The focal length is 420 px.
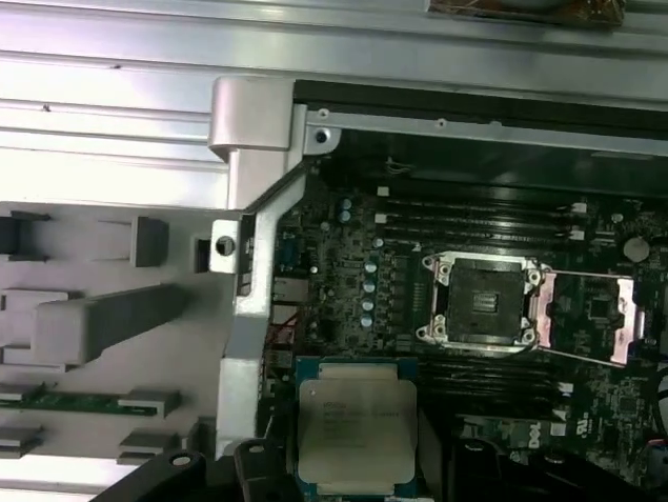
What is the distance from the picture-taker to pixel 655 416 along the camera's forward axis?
32.7 centimetres

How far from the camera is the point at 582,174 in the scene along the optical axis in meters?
0.272

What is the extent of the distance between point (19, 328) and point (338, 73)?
33.1 cm

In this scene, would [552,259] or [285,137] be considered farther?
[552,259]

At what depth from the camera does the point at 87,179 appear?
0.339 metres

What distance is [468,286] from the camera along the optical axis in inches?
12.89

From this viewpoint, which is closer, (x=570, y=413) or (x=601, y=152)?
(x=601, y=152)

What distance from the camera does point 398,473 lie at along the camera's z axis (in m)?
0.151

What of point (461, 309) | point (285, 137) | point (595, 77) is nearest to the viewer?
point (285, 137)

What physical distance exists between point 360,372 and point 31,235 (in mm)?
318

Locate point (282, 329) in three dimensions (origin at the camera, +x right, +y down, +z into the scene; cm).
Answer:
(-3.9, 5.9, 31.3)

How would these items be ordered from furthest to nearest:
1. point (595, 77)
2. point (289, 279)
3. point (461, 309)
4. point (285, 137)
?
point (595, 77) → point (461, 309) → point (289, 279) → point (285, 137)

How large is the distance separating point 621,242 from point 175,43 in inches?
15.52

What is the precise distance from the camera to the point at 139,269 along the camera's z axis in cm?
33.4

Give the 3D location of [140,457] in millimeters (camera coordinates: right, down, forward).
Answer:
(-149, 159, 316)

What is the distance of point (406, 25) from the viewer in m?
0.346

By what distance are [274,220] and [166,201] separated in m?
0.184

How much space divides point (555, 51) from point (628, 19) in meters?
0.065

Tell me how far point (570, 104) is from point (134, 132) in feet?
1.023

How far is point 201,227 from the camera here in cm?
33.6

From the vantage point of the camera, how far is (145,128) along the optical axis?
0.339 m

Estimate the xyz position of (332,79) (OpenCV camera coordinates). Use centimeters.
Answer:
(-0.1, -13.9, 33.9)
